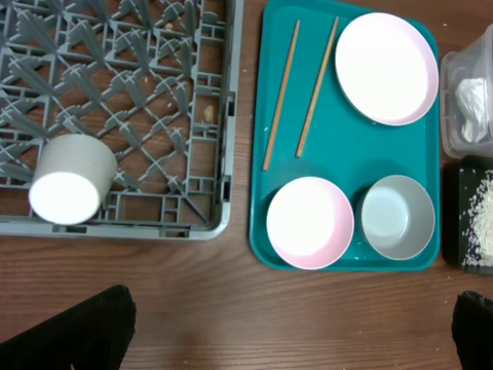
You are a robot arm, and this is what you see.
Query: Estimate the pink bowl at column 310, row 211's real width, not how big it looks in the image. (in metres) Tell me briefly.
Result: The real width of the pink bowl at column 310, row 211 is roughly 0.119 metres.
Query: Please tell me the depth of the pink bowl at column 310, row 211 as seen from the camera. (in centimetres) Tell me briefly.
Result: The camera is separated from the pink bowl at column 310, row 211 by 46.3 centimetres.
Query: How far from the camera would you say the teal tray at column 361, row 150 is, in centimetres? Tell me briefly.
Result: The range from the camera to the teal tray at column 361, row 150 is 52.0 centimetres.
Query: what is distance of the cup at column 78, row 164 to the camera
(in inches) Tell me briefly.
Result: The cup at column 78, row 164 sits 12.6 inches from the camera.
